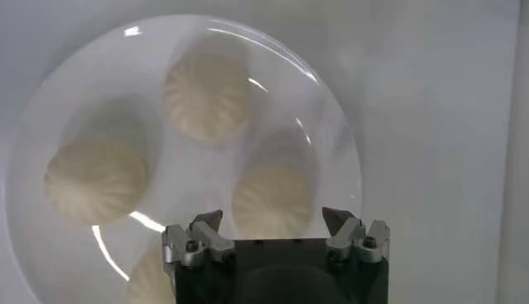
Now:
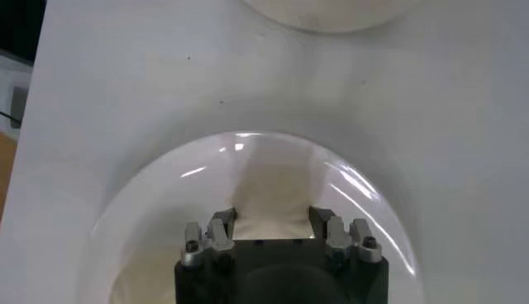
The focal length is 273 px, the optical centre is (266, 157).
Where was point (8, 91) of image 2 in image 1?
out of view
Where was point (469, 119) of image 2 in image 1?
[415, 18]
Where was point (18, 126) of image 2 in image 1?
out of view
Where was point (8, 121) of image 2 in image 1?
out of view
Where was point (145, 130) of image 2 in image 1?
[85, 18]
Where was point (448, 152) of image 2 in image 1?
[394, 49]
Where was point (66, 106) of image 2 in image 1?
out of view
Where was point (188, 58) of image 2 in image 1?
out of view
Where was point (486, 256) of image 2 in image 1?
[425, 148]
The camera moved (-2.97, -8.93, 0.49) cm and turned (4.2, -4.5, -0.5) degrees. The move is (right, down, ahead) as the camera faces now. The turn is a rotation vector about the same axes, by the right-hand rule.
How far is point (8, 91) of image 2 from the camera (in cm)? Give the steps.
Match in image 1: out of view, so can't triangulate
Depth ≈ 79.2 cm
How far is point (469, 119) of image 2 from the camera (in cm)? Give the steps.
Match in image 1: (415, 18)
Lens distortion: small
With the camera's turn undone = (415, 18) rotated by (-4.2, 4.5, 0.5) degrees = (439, 38)
Parallax in y = 38 - 119 = -81 px
Pixels from centre = 38 - 157 = -119 px
Depth = (focal length * move down - pixels from centre * move ahead) / parallax = (273 * (-8.93) - (-119) * 0.49) / (-81) = (-2437.89 - (-58.31)) / (-81) = -2379.58 / (-81) = 29.4 cm
